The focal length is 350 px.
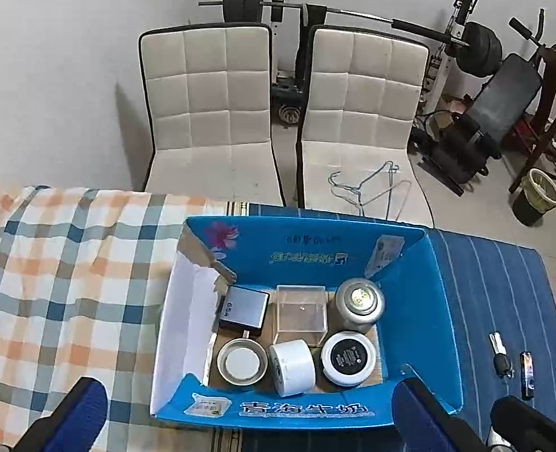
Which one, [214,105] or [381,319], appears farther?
[214,105]

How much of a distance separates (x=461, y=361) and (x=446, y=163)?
5.063ft

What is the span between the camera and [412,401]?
0.318ft

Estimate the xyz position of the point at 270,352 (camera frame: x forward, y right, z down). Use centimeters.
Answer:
(41.4, -0.9, 15.6)

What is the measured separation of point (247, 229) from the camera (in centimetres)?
45.7

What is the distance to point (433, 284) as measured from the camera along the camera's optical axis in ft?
1.384

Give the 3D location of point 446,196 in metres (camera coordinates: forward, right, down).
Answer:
(1.757, 0.924, -0.188)

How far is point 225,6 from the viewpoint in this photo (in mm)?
1490

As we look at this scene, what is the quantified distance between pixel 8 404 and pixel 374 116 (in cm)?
126.9

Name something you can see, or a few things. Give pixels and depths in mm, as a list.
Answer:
- barbell rack (359, 13): 1598 mm
- checked cloth (46, 290): 464 mm
- silver round tin (359, 302): 444 mm
- flat grey square case (244, 308): 453 mm
- black lid (349, 359): 422 mm
- white jar (292, 366): 379 mm

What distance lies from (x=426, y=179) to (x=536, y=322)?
1414mm

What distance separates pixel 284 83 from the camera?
1.965 metres

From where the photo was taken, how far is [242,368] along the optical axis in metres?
0.408

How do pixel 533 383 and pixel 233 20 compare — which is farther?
pixel 233 20

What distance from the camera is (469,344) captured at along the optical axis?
1.583 feet

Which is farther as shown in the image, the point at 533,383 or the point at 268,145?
the point at 268,145

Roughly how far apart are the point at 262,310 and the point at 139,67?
3.918 ft

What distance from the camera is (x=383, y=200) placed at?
1.068 metres
